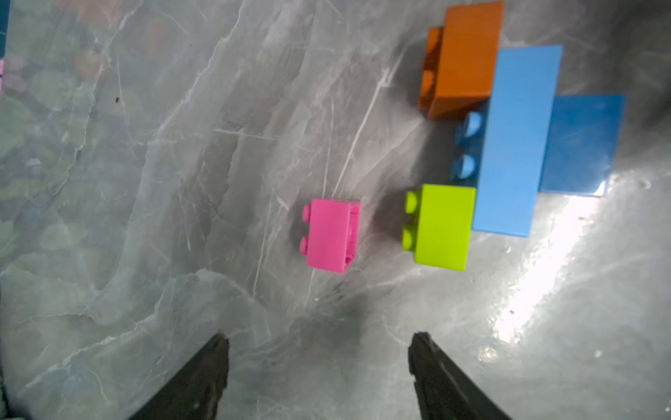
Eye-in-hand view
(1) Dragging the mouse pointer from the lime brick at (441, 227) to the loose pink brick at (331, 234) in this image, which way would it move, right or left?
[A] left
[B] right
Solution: A
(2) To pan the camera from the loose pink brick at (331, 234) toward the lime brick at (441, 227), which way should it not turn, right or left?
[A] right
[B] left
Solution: B
